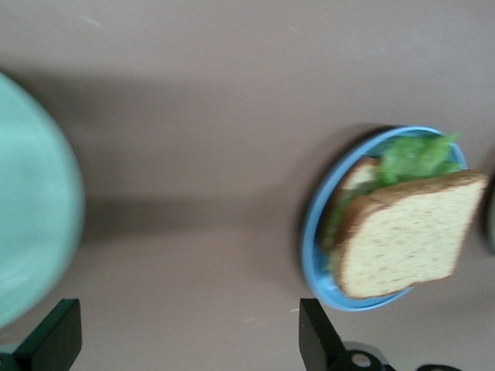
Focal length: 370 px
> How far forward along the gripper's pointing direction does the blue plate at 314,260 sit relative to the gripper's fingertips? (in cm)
18.3
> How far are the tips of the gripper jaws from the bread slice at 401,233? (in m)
0.231
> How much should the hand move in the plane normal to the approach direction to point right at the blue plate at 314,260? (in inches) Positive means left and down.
(-4.1, 1.7)
